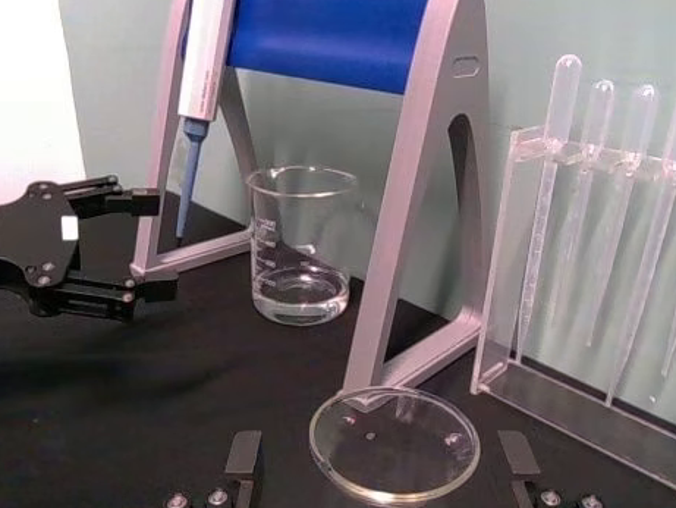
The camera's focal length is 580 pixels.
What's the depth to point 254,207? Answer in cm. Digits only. 46.5
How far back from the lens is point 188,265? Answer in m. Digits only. 0.584
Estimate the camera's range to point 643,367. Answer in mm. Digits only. 393
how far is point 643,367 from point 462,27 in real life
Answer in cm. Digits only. 25.9
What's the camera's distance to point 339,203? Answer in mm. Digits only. 460
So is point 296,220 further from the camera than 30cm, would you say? Yes.
